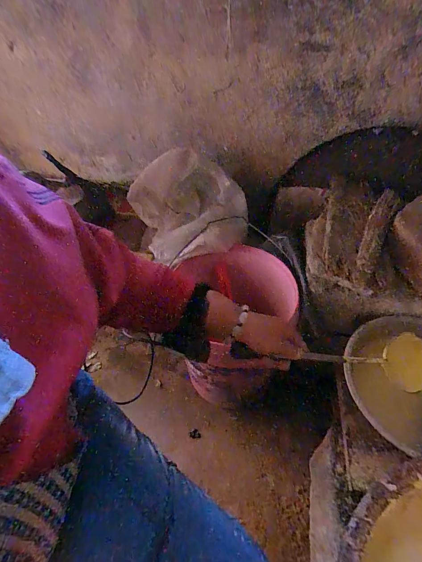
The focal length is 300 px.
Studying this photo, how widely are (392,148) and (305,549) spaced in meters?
0.84

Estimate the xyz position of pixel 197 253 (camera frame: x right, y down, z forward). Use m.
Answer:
(-0.034, -0.072, 0.759)

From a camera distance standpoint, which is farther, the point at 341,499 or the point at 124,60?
the point at 341,499

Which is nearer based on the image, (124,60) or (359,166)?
(124,60)

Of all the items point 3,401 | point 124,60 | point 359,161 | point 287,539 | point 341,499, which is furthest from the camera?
point 287,539

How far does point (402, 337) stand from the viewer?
63.3 centimetres

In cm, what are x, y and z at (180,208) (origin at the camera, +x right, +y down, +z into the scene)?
(-8.4, -20.4, 82.7)

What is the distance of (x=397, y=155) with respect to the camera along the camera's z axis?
0.56 m

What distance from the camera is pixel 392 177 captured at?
59.3 cm

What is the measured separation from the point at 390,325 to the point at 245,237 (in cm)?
40.2

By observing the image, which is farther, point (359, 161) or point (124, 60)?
point (359, 161)

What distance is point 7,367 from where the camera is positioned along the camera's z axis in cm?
18.6

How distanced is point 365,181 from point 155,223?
20.47 inches

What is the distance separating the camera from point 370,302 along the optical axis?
0.65 metres

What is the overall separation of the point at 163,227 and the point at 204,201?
13.3 centimetres

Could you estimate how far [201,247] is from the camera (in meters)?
0.74

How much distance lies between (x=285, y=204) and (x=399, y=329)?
0.38 metres

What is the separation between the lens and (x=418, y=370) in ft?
2.05

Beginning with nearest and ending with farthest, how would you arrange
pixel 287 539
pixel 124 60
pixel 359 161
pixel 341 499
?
1. pixel 124 60
2. pixel 341 499
3. pixel 359 161
4. pixel 287 539

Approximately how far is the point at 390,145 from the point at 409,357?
43.4 cm

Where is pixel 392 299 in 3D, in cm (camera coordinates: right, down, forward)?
(38.4, 3.9, 62.7)

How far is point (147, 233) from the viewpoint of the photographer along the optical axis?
785 mm

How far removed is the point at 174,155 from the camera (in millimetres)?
762
